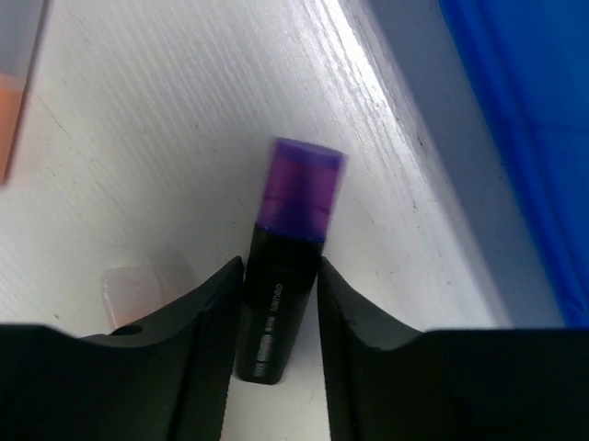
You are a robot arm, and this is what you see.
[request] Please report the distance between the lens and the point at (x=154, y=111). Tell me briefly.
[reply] Along the camera's viewing axis, the point at (x=154, y=111) is 12.8 cm out.
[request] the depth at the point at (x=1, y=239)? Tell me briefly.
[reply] From the lens, the point at (x=1, y=239) is about 14.6 cm away.
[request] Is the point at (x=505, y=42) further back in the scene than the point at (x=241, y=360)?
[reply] No.
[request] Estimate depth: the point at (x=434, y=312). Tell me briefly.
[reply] The distance between the lens and the point at (x=434, y=312) is 15.5 cm.
